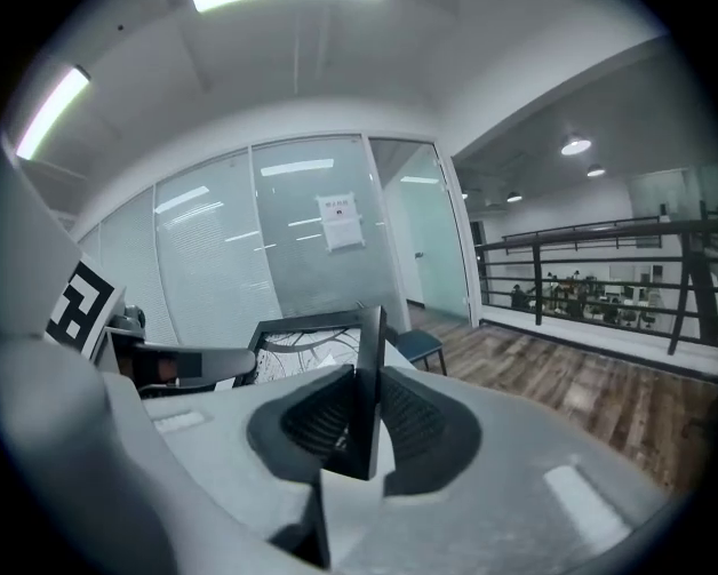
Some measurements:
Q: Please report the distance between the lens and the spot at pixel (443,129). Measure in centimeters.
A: ~160.0 cm
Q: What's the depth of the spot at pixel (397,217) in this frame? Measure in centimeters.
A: ~267.8 cm
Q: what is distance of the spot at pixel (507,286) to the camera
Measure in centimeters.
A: ~194.3 cm
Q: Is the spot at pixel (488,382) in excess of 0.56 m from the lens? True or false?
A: true
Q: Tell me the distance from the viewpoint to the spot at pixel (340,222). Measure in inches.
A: ~58.1 in
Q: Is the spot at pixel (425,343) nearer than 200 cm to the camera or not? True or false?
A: true
